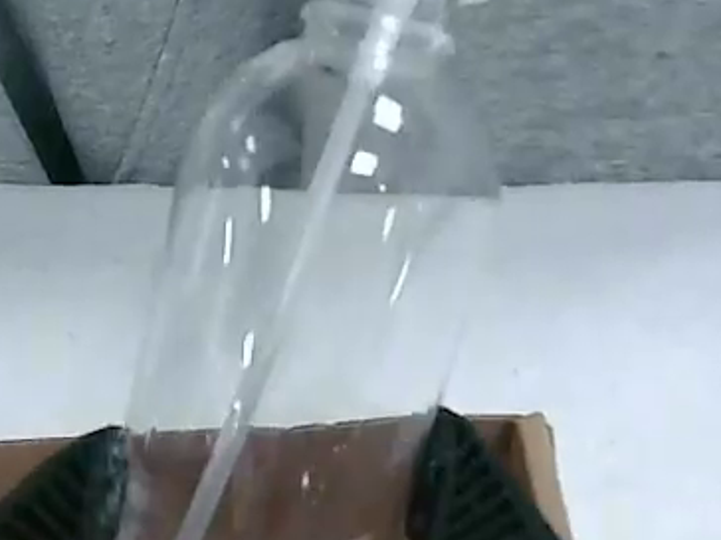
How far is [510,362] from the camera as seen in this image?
285 millimetres

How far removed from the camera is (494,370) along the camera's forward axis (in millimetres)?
283

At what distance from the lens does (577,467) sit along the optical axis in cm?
24.6

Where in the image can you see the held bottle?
(296, 262)

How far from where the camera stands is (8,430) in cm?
27.2

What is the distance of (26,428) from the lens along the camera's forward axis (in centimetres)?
27.2

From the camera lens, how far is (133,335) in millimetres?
311
